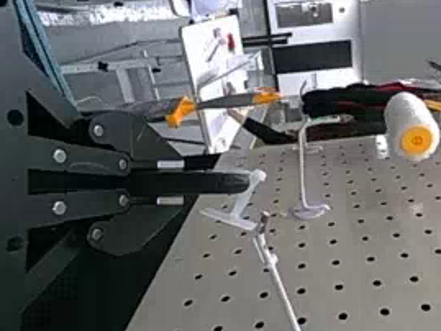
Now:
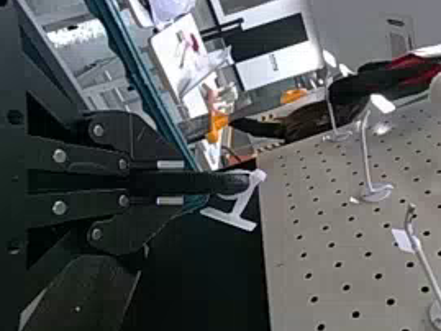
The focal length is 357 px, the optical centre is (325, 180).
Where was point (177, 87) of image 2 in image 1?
[198, 79]
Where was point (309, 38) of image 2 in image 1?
[353, 65]
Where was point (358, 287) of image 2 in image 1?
[237, 301]
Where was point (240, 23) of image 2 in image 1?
[287, 37]
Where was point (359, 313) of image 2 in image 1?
[222, 330]
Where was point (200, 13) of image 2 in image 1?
[255, 22]
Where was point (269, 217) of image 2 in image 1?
[196, 211]
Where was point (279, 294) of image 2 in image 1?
[159, 289]
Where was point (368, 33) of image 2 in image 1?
[407, 71]
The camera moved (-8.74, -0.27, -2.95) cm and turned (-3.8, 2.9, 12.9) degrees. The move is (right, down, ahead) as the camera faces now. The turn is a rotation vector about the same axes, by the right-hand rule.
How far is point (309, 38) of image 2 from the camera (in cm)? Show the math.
In image 1: (353, 65)
Lens distortion: small
Without the rotation = (353, 65) rotated by (3.8, -2.9, -12.9) degrees = (306, 37)
Disparity in x = 306 - 309 = -3 px, too small to triangulate
Depth: about 604.2 cm
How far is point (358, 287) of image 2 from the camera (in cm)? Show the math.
In image 1: (237, 301)
Lens distortion: small
Without the rotation = (237, 301) rotated by (3.8, -2.9, -12.9) degrees = (246, 295)
Disparity in x = 246 - 358 = -112 px
Pixels from centre = 246 - 325 = -79 px
Depth = (focal length * move right - pixels from centre * move ahead) / disparity = (357 * (-8.74) - (-79) * (-2.95)) / (-112) = (-3120.18 - 233.05) / (-112) = -3353.23 / (-112) = 29.9 cm
